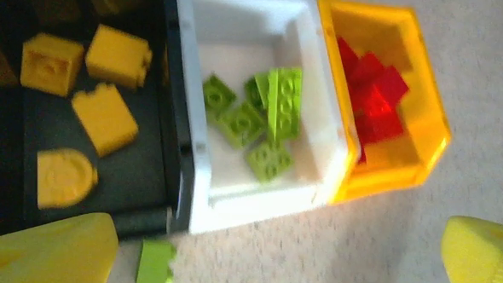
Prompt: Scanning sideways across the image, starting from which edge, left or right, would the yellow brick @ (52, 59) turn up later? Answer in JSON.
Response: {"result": "right"}

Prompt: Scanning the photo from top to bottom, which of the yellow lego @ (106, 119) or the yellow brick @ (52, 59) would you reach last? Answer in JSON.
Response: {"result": "the yellow lego"}

